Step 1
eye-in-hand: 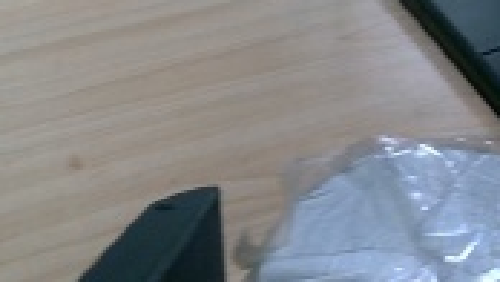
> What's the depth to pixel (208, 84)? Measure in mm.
325 millimetres
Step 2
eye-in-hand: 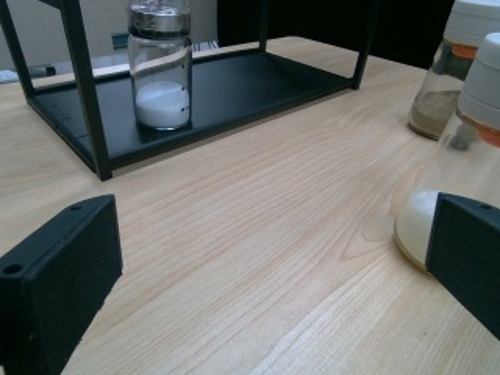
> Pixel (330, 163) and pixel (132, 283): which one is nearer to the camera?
pixel (132, 283)
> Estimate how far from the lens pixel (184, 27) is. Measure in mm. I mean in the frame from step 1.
360 millimetres
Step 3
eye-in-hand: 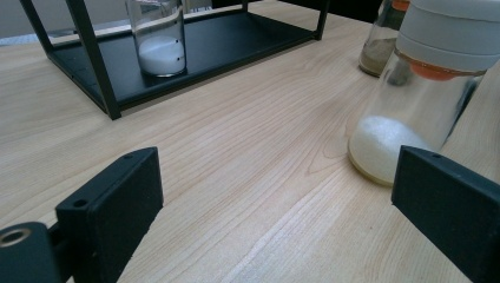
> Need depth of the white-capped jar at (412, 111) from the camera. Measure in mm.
197 millimetres
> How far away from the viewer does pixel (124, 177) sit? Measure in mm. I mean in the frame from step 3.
71 millimetres
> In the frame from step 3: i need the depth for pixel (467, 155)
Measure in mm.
287 millimetres
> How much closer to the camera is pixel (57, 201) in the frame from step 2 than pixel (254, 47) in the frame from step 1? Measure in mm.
73 millimetres
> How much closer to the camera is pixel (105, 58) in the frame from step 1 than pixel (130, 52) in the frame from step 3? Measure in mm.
74 millimetres
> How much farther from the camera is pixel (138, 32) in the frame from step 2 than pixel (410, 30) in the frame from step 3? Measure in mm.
140 millimetres
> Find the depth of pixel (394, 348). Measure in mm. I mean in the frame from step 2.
191 millimetres
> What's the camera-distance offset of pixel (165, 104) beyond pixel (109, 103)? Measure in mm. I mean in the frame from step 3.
45 millimetres
